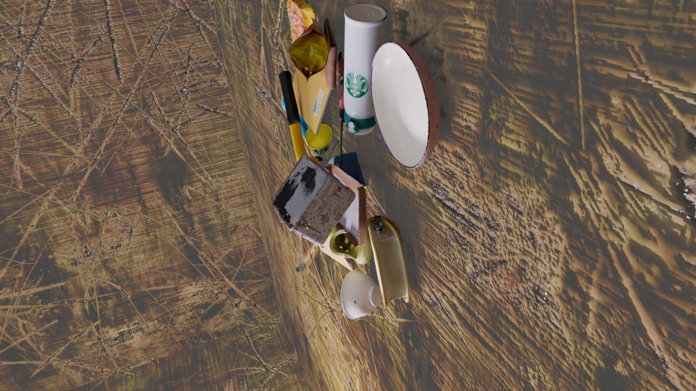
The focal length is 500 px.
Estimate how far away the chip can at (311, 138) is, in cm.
128.3
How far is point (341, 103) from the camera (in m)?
0.98
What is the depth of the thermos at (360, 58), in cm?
84.8
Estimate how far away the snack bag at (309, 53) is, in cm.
101.6
